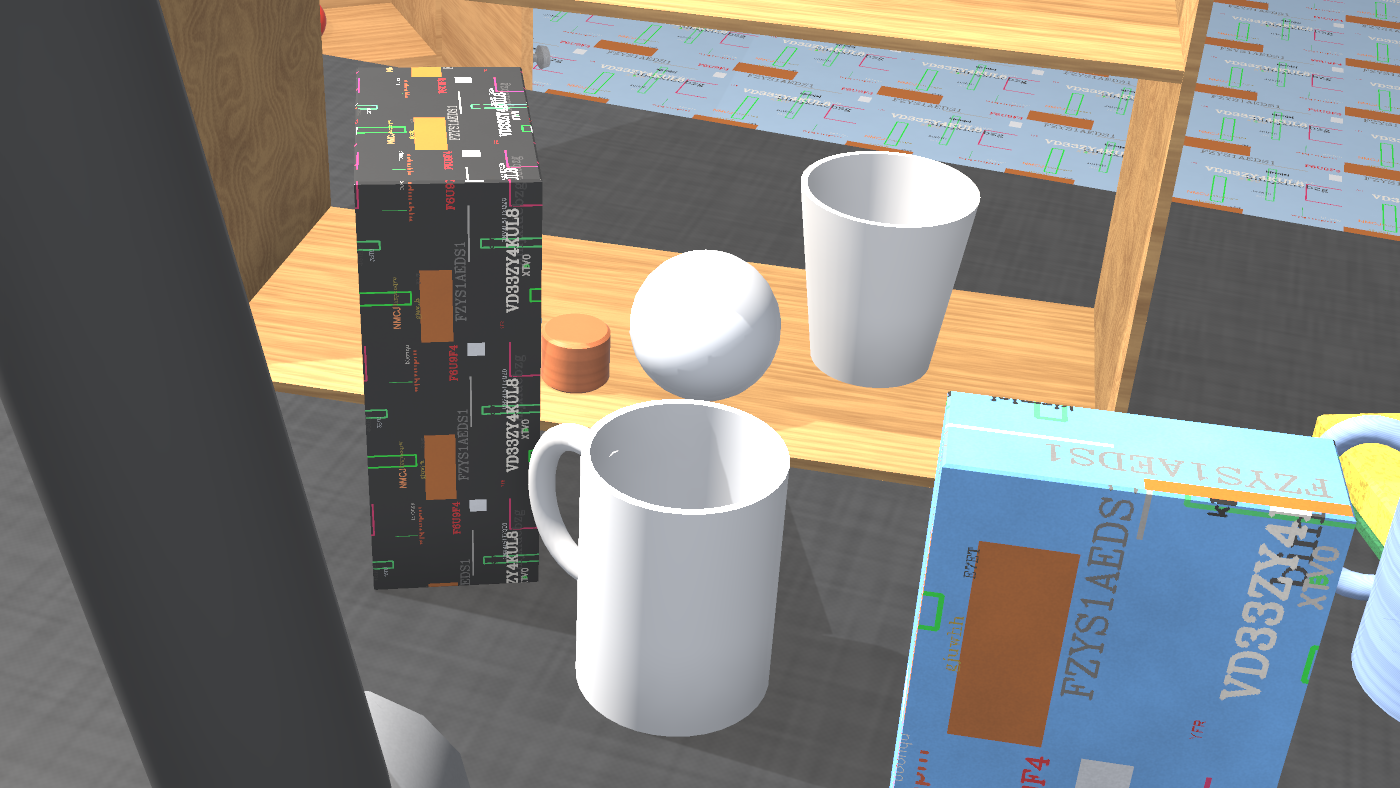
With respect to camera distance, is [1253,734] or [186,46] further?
[186,46]

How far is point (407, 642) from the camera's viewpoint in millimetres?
660

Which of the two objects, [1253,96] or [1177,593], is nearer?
[1177,593]

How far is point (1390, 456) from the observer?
0.759 meters

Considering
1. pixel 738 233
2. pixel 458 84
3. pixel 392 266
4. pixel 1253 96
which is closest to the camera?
pixel 392 266

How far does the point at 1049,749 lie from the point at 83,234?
0.987 ft

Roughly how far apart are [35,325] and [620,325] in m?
0.546

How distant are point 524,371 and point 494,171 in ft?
0.248

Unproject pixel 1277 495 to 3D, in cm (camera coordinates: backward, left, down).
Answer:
(-45.1, -14.4, 2.5)

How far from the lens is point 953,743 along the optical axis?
500 mm

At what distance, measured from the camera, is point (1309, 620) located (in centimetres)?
46.1

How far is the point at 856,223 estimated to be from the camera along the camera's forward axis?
771mm

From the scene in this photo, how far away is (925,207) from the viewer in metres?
0.835

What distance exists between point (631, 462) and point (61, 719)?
213 mm

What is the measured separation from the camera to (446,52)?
234.4 centimetres

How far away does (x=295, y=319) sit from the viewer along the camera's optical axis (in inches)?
33.35

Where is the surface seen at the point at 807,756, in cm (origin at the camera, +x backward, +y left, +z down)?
(-62.0, -3.7, 12.5)

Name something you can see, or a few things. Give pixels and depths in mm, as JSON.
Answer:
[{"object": "cylinder", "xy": [575, 353], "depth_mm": 792}, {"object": "box", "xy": [449, 321], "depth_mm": 628}]
